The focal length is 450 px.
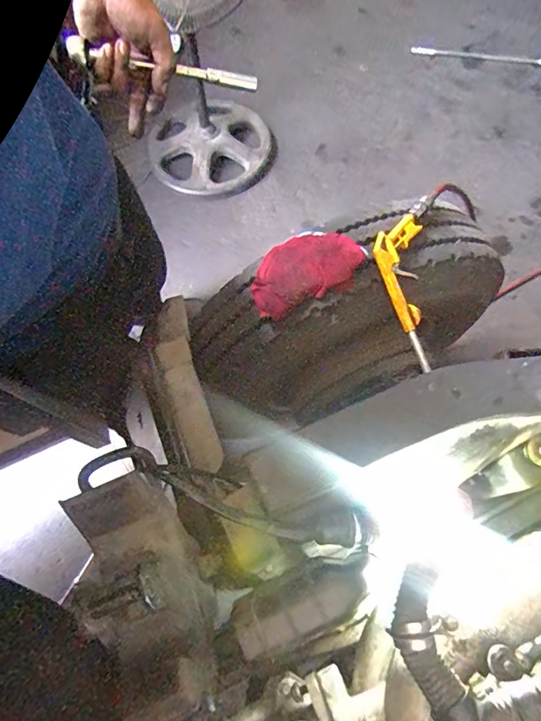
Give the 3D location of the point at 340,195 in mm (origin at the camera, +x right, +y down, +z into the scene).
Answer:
(243, -576, 1576)

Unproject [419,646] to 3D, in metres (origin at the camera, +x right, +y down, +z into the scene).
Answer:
(0.119, 0.229, 0.360)

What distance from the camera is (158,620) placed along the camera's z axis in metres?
0.418

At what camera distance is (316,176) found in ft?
5.315

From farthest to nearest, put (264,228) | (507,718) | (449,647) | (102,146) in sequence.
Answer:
(264,228) > (102,146) > (449,647) > (507,718)

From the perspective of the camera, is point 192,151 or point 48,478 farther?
point 192,151

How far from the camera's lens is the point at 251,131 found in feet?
5.217

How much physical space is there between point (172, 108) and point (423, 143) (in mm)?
904

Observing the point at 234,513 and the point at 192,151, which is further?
the point at 192,151

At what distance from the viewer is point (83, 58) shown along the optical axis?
1.719ft

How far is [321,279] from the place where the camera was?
2.249 feet

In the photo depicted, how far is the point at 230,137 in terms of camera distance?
5.269 ft

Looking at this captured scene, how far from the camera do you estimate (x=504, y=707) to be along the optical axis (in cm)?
34.3

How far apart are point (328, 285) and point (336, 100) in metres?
1.452

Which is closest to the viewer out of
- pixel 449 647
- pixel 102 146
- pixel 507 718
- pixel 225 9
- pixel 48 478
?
pixel 507 718

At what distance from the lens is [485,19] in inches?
76.32

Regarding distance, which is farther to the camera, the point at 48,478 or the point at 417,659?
the point at 48,478

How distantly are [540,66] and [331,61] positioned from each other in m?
0.806

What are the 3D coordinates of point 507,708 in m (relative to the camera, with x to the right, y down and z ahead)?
(0.181, 0.264, 0.342)

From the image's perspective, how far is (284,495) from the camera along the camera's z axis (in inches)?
18.07

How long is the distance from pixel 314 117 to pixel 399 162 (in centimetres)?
42.2

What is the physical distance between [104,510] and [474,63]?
2046 millimetres

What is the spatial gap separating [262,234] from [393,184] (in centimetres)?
48.2
